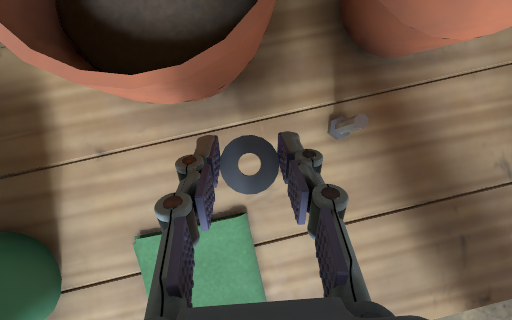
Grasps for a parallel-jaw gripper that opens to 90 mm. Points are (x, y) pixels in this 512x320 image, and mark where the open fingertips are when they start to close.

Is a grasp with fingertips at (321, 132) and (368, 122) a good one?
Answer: Yes

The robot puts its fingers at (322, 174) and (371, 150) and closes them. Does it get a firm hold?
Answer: No

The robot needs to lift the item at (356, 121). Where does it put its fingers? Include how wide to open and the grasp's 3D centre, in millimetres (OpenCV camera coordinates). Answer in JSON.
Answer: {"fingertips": [[337, 109], [347, 145]], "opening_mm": 34, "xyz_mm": [79, -30, 210]}

